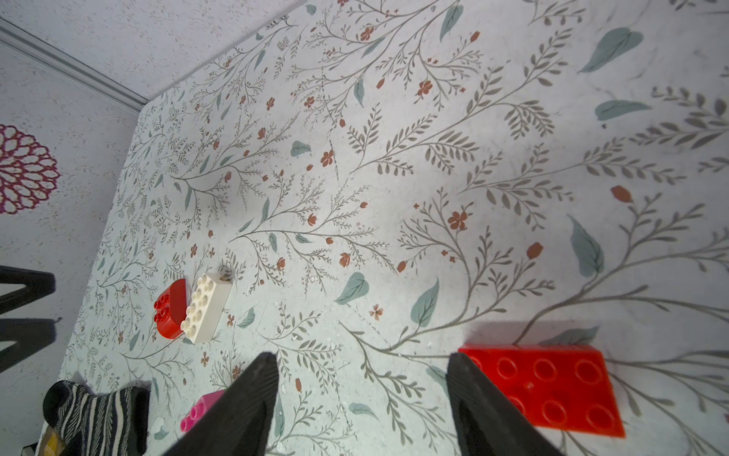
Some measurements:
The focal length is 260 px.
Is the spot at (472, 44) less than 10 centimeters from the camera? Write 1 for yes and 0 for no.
0
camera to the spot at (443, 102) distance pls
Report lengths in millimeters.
208 millimeters.
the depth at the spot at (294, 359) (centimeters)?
22.6 centimeters.
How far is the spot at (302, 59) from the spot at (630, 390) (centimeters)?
39.3 centimeters.
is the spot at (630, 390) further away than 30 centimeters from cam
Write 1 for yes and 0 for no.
0
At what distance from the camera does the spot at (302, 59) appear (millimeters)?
324 millimeters.
